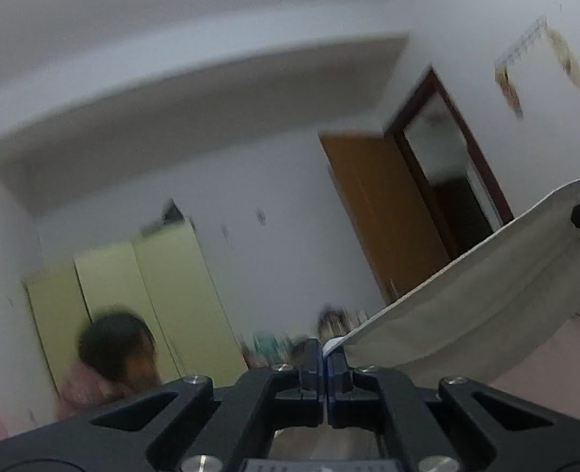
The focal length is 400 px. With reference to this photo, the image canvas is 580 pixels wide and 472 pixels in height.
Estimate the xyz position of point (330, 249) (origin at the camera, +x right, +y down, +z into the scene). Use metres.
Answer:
(0.259, 0.086, 2.595)

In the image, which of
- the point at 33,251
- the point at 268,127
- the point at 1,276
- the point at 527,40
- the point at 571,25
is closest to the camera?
the point at 571,25

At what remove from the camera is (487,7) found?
1618 millimetres

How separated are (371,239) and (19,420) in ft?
7.223

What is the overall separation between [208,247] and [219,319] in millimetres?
599

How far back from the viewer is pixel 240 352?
80.45 inches

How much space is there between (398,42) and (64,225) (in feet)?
8.145

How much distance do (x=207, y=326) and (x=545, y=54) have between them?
7.010ft

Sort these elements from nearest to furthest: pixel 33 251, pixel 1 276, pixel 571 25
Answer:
pixel 571 25 → pixel 1 276 → pixel 33 251

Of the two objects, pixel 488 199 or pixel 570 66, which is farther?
pixel 488 199

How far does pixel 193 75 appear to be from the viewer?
205.4cm

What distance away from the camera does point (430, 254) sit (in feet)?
8.717

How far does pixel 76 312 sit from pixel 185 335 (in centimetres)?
61.4

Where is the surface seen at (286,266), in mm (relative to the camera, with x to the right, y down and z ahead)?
(-21, 189, 2536)

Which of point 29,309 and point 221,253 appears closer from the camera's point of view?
point 29,309

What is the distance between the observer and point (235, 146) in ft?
8.944

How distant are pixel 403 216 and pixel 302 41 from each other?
133.9 cm

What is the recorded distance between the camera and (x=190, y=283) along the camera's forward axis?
6.843 feet

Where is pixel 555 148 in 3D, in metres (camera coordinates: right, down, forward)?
(1.245, -0.434, 1.579)

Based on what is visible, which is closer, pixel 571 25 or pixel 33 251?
pixel 571 25

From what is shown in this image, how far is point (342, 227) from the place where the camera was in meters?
2.644

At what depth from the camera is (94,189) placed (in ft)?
8.196

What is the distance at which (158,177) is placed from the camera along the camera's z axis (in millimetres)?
2594
